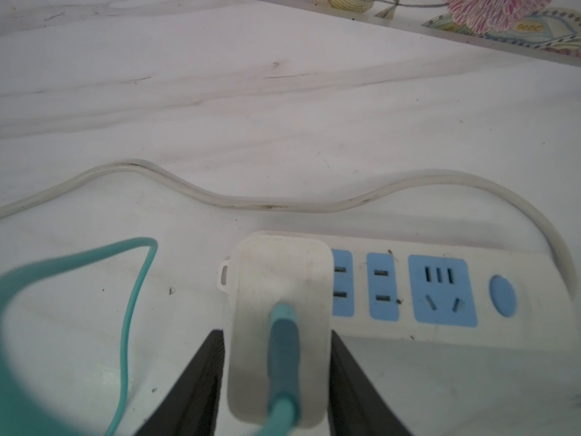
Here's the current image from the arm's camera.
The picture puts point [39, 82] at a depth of 20 cm.
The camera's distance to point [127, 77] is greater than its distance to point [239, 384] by 13 cm.
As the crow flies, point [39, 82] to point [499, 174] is 40 cm.
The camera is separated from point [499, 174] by 20 cm.
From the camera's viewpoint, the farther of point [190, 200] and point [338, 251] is point [190, 200].
